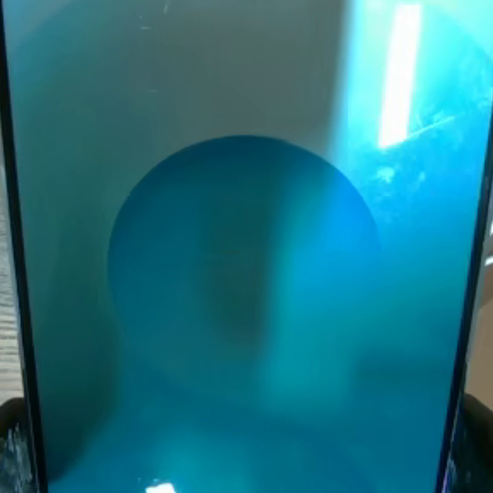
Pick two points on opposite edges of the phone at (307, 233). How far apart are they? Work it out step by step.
Physical span: about 6.9 cm
Endpoints: (11, 233), (487, 233)
Span in pixels = 487 - 11 = 476 px
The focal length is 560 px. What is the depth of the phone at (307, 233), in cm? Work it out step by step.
Distance from the camera = focal length * physical span / span in pixels = 560 * 6.9 / 476 = 8.1 cm
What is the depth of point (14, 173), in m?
0.08
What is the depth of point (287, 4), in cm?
7.2
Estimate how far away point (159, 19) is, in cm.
7.3
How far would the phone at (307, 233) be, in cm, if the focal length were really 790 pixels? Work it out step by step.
Distance from the camera = focal length * physical span / span in pixels = 790 * 6.9 / 476 = 11.5 cm
